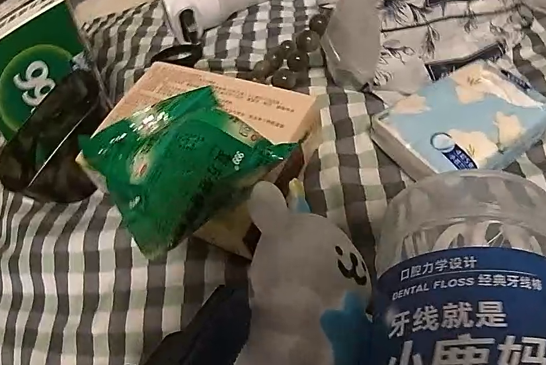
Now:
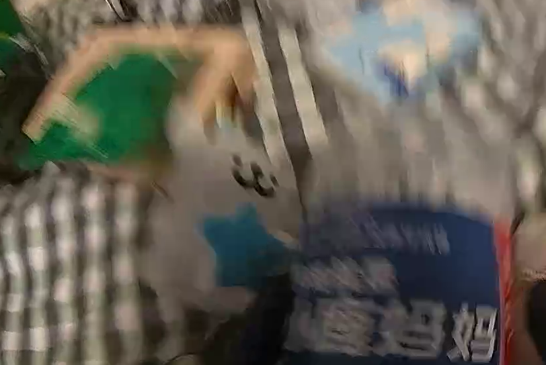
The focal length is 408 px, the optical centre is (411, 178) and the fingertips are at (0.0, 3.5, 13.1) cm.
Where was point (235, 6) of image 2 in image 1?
[303, 63]
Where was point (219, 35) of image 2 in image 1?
[285, 90]
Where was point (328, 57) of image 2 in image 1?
[397, 130]
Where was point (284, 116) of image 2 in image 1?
[347, 186]
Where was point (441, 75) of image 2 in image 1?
[508, 160]
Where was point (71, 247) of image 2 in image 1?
[112, 282]
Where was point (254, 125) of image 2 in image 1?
[317, 191]
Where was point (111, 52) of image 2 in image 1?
[176, 92]
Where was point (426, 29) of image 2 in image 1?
[496, 106]
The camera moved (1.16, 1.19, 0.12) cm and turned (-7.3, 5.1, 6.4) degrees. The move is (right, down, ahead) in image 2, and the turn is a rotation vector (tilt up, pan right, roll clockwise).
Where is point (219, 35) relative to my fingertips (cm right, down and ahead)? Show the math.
Same point in image 1: (285, 90)
Lens distortion: too large to triangulate
Estimated depth ≈ 15.9 cm
Right of the camera ≈ -8.5 cm
Down from the camera ≈ -6.4 cm
Offset = (right, down, depth) − fingertips = (-8.5, -6.4, 15.9) − (0.0, 3.5, 13.1) = (-8.5, -9.9, 2.8) cm
Between the fingers? no
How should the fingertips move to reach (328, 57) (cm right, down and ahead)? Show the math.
Same point in image 1: (397, 130)
Lens distortion: too large to triangulate
Estimated depth ≈ 16.2 cm
Right of the camera ≈ -3.4 cm
Down from the camera ≈ -5.0 cm
Offset = (right, down, depth) − fingertips = (-3.4, -5.0, 16.2) − (0.0, 3.5, 13.1) = (-3.4, -8.5, 3.1) cm
Between the fingers? no
